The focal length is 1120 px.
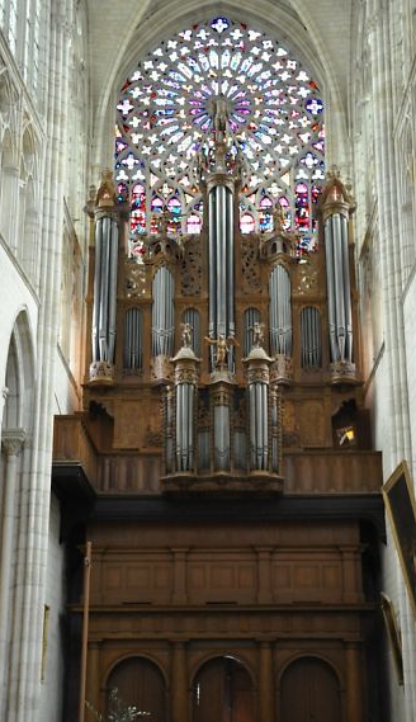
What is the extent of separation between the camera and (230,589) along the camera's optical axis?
23.5 m

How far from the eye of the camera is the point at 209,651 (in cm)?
2297

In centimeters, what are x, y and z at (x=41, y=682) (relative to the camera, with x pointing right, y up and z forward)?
(-305, -587, 2048)

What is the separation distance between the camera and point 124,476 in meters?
23.8

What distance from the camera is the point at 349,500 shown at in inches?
922

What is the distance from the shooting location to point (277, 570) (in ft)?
77.6

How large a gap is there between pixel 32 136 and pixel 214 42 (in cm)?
1140

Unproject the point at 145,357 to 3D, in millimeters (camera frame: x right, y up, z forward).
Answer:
(-1462, 88, 26170)

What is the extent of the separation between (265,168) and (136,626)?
12778mm

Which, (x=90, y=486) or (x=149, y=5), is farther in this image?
(x=149, y=5)

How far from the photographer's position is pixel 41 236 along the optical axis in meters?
21.4

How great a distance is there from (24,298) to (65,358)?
450 centimetres

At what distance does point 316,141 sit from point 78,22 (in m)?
6.88

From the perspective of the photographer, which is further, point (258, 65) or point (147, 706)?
point (258, 65)

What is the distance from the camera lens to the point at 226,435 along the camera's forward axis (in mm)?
23136

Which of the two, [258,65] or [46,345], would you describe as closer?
[46,345]

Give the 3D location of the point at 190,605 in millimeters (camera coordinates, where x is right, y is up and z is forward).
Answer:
(-352, -5030, 23018)

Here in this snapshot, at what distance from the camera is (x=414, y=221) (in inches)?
824

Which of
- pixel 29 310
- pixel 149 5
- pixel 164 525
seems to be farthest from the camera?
pixel 149 5

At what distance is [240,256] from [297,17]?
7700 mm

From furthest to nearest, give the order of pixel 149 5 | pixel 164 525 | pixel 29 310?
1. pixel 149 5
2. pixel 164 525
3. pixel 29 310

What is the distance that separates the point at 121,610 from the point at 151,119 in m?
13.7

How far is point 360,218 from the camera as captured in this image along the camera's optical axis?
27.7 m
